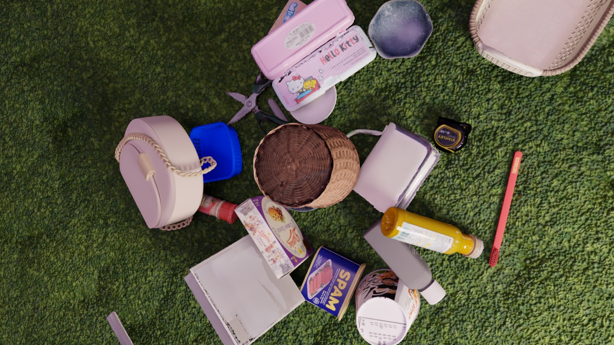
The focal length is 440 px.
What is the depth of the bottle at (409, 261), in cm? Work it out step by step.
Edges: (373, 225), (440, 301)
Real size ≈ 18.4 cm
Size in the image = √((440 - 373)² + (301 - 225)²) = 101 px
Distance = focal length · real size / size in the image = 440 · 18.4 / 101 = 80.2 cm
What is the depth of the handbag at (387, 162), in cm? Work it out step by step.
Edges: (346, 135), (440, 154)
Real size ≈ 17.8 cm
Size in the image = √((440 - 346)² + (154 - 135)²) = 96 px
Distance = focal length · real size / size in the image = 440 · 17.8 / 96 = 81.6 cm
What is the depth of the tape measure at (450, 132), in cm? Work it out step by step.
Edges: (433, 131), (467, 140)
Real size ≈ 6.3 cm
Size in the image = √((467 - 433)² + (140 - 131)²) = 35 px
Distance = focal length · real size / size in the image = 440 · 6.3 / 35 = 79.2 cm
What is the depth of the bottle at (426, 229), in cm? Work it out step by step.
Edges: (382, 219), (482, 251)
Real size ≈ 18.3 cm
Size in the image = √((482 - 382)² + (251 - 219)²) = 105 px
Distance = focal length · real size / size in the image = 440 · 18.3 / 105 = 76.7 cm
